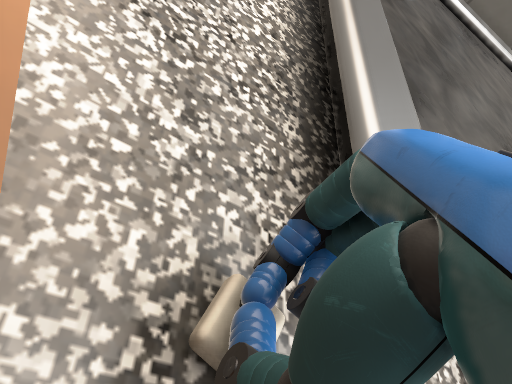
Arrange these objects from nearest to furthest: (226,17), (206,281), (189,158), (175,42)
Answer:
1. (206,281)
2. (189,158)
3. (175,42)
4. (226,17)

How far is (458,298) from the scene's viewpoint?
0.068 meters

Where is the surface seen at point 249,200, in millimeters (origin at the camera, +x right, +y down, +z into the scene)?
(-3, 4, 217)

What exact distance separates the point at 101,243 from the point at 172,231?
0.031 meters

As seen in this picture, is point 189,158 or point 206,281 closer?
point 206,281

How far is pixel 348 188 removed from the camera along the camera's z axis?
144mm

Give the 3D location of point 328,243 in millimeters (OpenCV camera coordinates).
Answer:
(28, 20, 166)

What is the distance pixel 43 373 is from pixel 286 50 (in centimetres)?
28.0

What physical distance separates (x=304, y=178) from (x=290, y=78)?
94mm

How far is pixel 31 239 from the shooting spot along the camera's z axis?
140mm

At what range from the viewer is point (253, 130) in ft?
0.822

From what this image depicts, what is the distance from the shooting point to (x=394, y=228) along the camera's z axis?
0.088m

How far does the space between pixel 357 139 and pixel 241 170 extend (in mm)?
63

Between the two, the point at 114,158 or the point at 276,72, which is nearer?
the point at 114,158

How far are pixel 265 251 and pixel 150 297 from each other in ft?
0.155

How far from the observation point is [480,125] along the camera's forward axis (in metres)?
0.448

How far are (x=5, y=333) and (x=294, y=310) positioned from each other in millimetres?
89

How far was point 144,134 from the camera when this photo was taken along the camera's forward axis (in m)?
0.195

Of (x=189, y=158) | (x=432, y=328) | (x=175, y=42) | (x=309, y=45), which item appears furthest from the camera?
(x=309, y=45)

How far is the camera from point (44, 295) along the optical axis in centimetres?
13.4

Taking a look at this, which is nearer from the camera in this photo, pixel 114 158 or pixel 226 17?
pixel 114 158

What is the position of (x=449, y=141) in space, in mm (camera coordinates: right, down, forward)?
(48, -13, 106)

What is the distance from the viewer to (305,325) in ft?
0.310
